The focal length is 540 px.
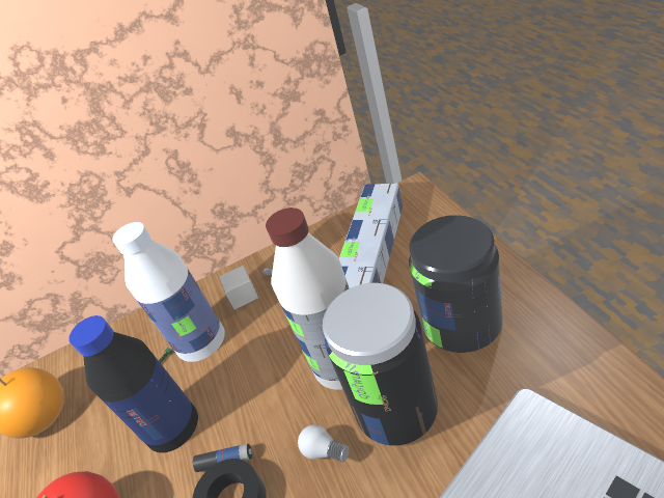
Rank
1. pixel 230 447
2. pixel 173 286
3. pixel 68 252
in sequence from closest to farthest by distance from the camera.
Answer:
pixel 230 447, pixel 173 286, pixel 68 252

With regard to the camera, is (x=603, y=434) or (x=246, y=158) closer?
(x=603, y=434)

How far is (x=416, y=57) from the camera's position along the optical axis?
8.588ft

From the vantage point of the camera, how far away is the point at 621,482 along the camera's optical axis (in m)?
0.377

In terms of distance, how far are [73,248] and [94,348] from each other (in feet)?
1.562

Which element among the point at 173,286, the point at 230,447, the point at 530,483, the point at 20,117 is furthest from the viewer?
the point at 20,117

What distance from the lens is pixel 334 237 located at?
66.4cm

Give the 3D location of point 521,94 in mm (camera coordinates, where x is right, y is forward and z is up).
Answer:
(753, 2149, 613)

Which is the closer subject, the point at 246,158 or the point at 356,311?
the point at 356,311

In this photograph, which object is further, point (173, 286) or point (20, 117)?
point (20, 117)

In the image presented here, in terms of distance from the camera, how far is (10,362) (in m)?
0.901

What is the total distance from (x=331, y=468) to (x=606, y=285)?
118.7 cm

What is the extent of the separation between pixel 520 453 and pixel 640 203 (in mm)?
1417

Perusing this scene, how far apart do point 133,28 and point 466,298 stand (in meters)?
0.555

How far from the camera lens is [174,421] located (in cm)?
48.6

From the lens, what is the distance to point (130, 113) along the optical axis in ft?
2.486

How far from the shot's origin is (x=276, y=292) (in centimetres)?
43.1

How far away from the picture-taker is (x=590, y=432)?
40.9 cm

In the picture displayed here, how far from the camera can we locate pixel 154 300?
0.509 meters

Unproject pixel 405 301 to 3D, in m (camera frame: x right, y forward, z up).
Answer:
(0.053, 0.390, -0.038)

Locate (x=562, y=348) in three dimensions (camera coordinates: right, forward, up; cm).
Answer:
(20.4, 47.8, -8.8)

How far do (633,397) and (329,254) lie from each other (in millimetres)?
268

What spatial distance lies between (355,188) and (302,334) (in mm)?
571
